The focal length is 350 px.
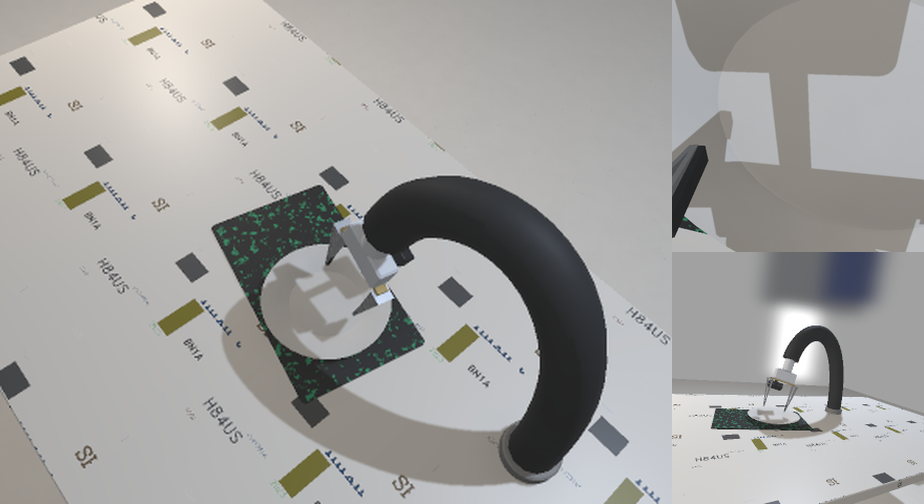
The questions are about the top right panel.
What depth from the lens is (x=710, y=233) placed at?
20.1 cm

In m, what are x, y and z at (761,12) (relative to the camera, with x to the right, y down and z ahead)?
(-0.013, -0.039, 0.121)

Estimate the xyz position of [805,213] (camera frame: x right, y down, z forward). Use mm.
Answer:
(4, 47, 189)

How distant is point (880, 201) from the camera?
166mm

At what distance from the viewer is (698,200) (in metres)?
0.190

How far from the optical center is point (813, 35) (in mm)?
121

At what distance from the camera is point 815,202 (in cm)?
18.1

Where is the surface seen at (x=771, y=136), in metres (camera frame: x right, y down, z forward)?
(-0.012, 0.005, 0.159)

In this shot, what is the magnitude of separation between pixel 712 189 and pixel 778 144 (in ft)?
0.165

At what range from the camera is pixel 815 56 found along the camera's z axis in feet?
0.414

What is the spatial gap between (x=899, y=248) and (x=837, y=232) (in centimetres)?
3.3

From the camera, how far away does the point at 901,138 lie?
138 mm

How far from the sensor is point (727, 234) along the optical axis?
201 mm

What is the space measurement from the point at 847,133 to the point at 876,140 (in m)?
0.012

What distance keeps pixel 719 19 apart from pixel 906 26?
0.064m

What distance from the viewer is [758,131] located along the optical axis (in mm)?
160
